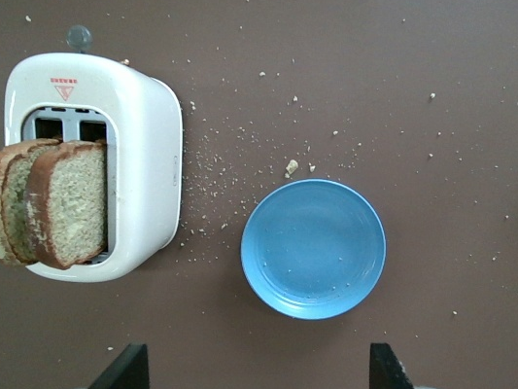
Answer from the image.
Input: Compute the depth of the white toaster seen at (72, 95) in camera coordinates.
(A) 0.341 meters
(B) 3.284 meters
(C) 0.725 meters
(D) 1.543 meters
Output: (A) 0.341 meters
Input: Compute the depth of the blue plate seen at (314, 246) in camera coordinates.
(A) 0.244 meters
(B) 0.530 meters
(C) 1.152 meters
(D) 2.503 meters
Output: (B) 0.530 meters
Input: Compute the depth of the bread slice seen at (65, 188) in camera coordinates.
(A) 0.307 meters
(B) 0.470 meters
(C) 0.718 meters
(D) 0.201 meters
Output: (A) 0.307 meters
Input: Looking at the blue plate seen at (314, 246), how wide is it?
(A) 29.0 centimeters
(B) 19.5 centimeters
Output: (B) 19.5 centimeters
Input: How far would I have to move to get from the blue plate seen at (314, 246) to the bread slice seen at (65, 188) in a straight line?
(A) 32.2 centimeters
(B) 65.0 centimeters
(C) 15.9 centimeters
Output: (A) 32.2 centimeters
